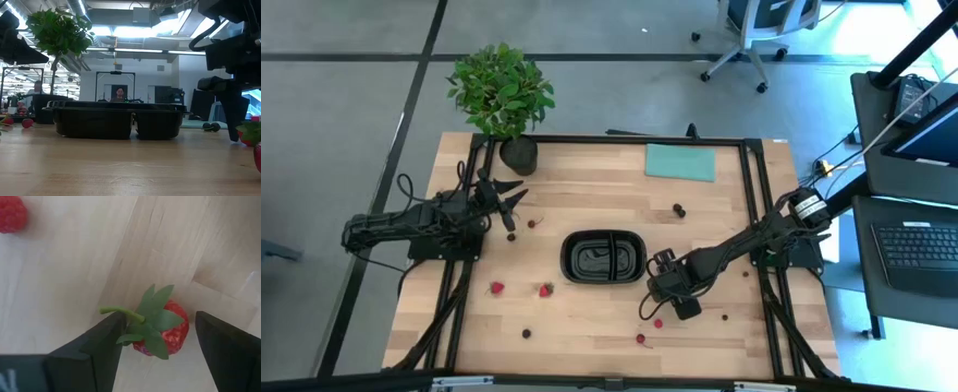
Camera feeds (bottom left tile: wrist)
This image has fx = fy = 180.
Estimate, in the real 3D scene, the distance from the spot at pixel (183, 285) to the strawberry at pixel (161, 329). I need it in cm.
Looks like 3.0 cm.

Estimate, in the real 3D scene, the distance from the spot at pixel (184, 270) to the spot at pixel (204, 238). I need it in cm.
Looks like 2.1 cm.

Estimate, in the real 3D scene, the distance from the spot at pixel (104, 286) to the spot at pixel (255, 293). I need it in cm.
Looks like 9.4 cm.

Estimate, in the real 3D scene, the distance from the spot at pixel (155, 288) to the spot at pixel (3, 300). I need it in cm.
Looks like 8.9 cm.

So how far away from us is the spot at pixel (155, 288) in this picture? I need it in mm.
Roughly 106 mm.

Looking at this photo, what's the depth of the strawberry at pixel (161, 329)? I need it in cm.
Looks like 9.7 cm.

